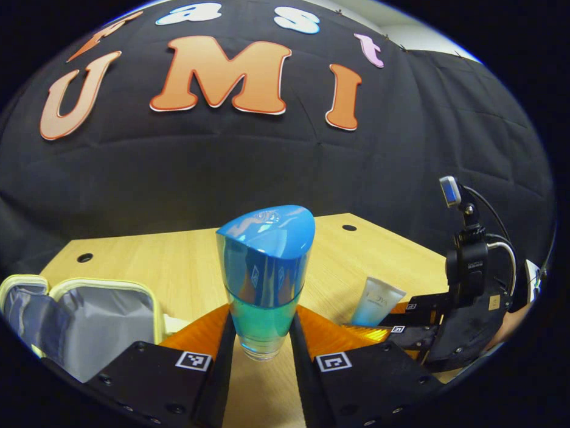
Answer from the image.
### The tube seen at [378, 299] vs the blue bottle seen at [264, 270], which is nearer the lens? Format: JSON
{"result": "blue bottle"}

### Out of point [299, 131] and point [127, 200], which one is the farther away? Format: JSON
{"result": "point [299, 131]"}

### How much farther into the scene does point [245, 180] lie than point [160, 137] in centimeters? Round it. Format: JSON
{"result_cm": 19}

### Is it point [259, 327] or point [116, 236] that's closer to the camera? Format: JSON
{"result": "point [259, 327]"}

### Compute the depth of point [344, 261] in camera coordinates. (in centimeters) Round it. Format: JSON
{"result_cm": 48}

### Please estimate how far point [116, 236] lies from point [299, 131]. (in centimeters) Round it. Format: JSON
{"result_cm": 72}

